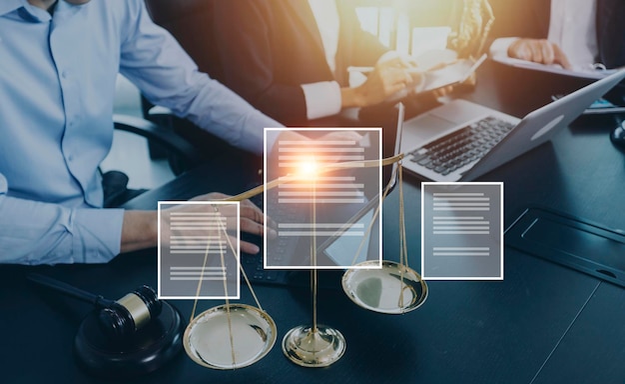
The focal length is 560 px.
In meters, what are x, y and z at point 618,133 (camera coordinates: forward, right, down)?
(1.43, 0.78, -0.15)

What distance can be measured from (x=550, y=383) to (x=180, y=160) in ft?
3.35

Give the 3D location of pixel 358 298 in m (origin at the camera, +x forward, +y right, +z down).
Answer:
(0.79, 0.07, 0.15)

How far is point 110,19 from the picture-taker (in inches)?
50.3

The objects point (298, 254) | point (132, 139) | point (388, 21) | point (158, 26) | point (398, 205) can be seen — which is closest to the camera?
point (298, 254)

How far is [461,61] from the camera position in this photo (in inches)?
71.7

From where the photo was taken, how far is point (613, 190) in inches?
48.4

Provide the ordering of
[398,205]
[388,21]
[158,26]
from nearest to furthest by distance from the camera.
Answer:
1. [398,205]
2. [158,26]
3. [388,21]

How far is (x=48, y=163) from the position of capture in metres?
1.19

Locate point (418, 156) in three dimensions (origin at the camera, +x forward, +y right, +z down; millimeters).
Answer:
(1317, 250, -83)

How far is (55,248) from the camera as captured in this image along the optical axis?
1.01 metres

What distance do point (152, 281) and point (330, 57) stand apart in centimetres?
118

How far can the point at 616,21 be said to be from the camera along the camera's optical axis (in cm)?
235

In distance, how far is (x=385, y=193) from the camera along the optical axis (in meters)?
0.90

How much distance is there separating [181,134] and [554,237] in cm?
112

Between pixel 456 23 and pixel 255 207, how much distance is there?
1.30 meters

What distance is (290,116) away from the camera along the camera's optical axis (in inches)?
65.2

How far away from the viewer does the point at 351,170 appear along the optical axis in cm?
107

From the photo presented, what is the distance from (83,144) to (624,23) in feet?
7.18

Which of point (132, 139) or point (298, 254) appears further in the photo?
point (132, 139)

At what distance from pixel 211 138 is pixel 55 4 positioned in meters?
0.61

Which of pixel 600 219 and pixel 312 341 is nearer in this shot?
pixel 312 341
